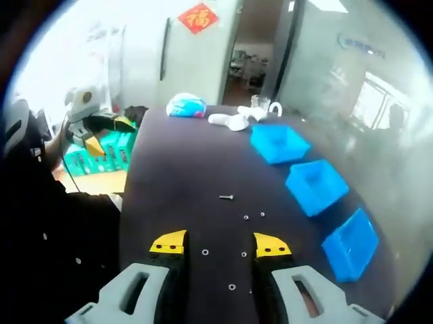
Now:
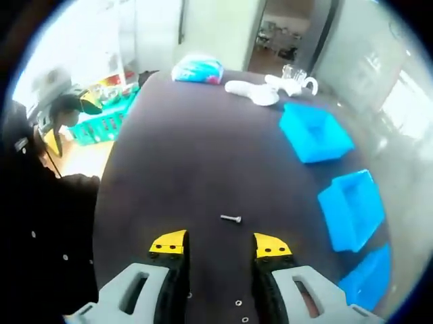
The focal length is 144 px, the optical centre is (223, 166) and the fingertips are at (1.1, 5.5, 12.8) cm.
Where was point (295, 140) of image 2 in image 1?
[263, 149]
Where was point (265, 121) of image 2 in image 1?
[240, 141]
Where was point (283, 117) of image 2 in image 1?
[252, 135]
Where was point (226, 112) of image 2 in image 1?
[212, 137]
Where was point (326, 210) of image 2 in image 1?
[293, 191]
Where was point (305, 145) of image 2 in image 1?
[270, 151]
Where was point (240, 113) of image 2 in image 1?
[222, 137]
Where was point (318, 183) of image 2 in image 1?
[284, 176]
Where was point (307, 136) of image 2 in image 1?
[271, 145]
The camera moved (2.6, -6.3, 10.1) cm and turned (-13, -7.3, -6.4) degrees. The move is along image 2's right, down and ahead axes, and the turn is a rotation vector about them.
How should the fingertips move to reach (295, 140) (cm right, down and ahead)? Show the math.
Match in image 1: (263, 149)
Lens distortion: too large to triangulate
Estimated depth ≈ 25.0 cm
Right of the camera ≈ 13.9 cm
Down from the camera ≈ -5.2 cm
Offset = (right, down, depth) - fingertips = (13.9, -5.2, 25.0) - (1.1, 5.5, 12.8) = (12.8, -10.7, 12.2) cm
Would closing now pinch that exact spot? no
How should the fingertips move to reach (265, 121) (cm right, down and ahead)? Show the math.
Match in image 1: (240, 141)
Lens distortion: too large to triangulate
Estimated depth ≈ 28.8 cm
Right of the camera ≈ 8.9 cm
Down from the camera ≈ -9.8 cm
Offset = (right, down, depth) - fingertips = (8.9, -9.8, 28.8) - (1.1, 5.5, 12.8) = (7.8, -15.3, 16.0) cm
Would closing now pinch that exact spot? no
